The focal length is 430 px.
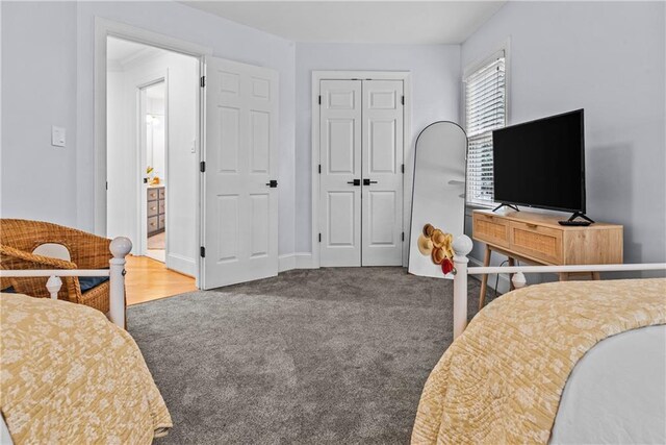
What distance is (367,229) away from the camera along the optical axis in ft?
16.4

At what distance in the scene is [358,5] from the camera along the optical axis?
3820mm

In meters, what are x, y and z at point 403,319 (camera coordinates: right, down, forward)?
(0.50, 0.69, 3.07)

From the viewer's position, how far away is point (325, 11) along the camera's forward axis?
3.97 m

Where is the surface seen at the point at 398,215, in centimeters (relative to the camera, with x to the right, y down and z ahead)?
(76, -8, 501)

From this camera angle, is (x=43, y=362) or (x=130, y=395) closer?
(x=43, y=362)

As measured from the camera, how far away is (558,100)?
9.98 ft

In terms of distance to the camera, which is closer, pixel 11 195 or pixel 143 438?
pixel 143 438

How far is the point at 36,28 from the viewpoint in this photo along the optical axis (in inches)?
106

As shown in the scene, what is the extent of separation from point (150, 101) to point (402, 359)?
691 cm

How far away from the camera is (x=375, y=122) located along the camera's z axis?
4.94 metres

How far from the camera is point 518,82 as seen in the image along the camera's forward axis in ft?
11.8

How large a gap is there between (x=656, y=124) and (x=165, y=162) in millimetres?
4531

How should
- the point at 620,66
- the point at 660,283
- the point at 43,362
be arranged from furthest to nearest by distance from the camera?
the point at 620,66 → the point at 660,283 → the point at 43,362

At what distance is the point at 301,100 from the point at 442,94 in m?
1.62

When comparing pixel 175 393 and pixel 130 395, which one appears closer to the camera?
pixel 130 395

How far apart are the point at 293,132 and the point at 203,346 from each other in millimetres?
2881

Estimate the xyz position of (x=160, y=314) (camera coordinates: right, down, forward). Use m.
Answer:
(-1.29, 0.68, 3.21)

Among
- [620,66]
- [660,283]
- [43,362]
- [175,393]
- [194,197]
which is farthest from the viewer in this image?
[194,197]

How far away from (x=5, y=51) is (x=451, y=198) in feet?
12.3

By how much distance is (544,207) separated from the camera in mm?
2703

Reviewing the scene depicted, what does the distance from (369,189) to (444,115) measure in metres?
1.20

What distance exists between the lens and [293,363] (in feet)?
7.61
